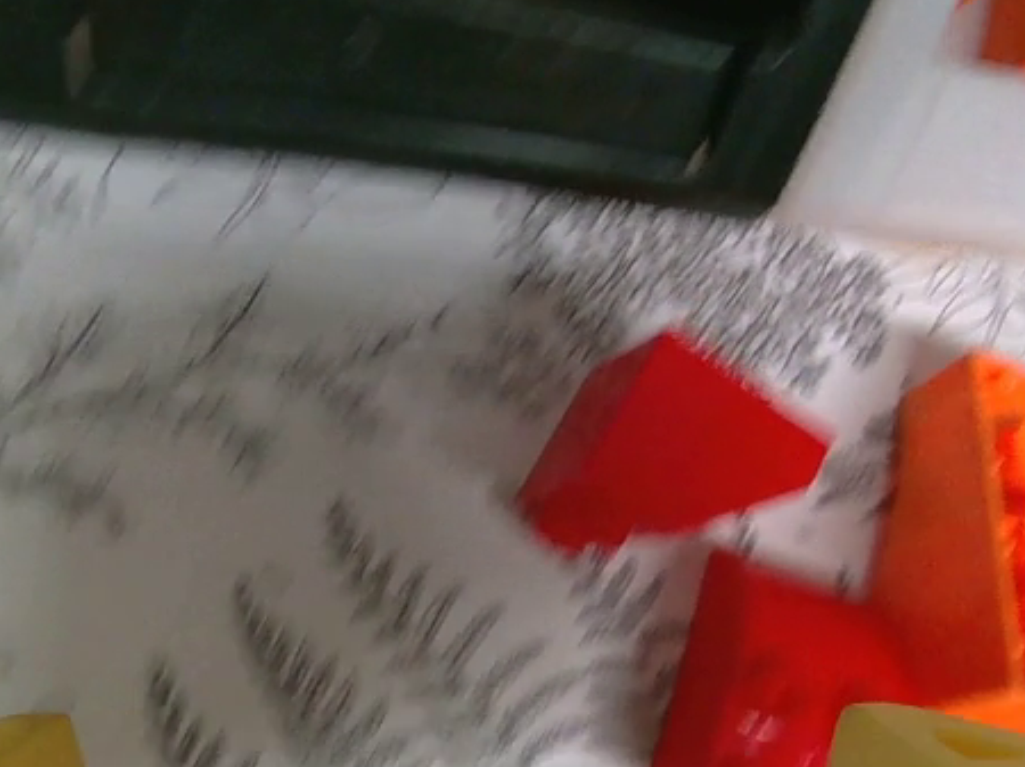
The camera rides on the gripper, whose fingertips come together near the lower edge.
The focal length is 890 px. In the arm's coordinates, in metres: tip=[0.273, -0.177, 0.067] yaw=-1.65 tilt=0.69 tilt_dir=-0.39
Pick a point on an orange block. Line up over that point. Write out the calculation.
Orange block: at (1010, 561)
Where the gripper would land: (379, 700)
Error right in the picture ≈ 0.098 m
Error up in the picture ≈ 0.021 m
Picture right, in the arm's axes = (cos(yaw), sin(yaw)) = (cos(-1.65), sin(-1.65)) = (-0.079, -0.997)
Picture up, in the arm's axes = (-sin(yaw), cos(yaw)) = (0.997, -0.079)
Move = error right · picture right + error up · picture up = 0.098 · (-0.079, -0.997) + 0.021 · (0.997, -0.079) = (0.013, -0.099) m
New position = tip + move = (0.273, -0.177) + (0.013, -0.099) = (0.286, -0.276) m
Length of the move = √(0.013² + (-0.099)²) = 0.100 m
Lined up before moving (within 0.02 m)? 0.100 ≥ 0.02, so no
